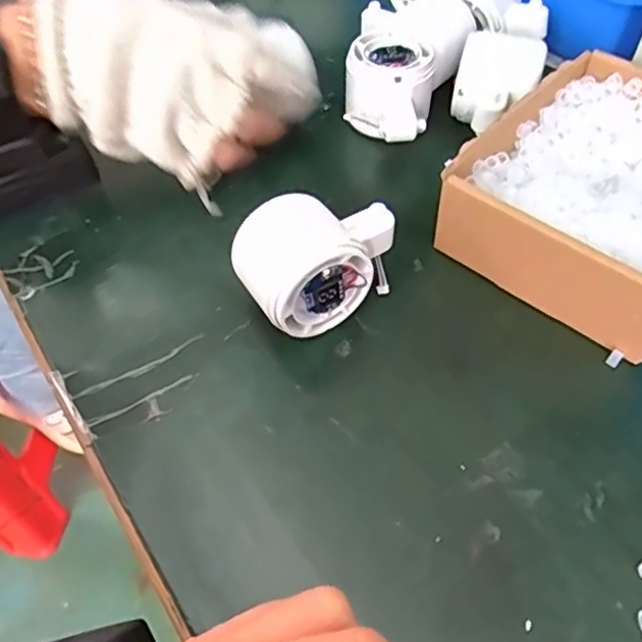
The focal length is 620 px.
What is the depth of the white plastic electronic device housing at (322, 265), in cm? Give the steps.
Edges: (231, 247), (392, 247)
Actual size ~ 8.4 cm
Size in pixels = 392 - 231 = 161 px
Distance = focal length * actual size / size in pixels = 620 * 8.4 / 161 = 32.3 cm
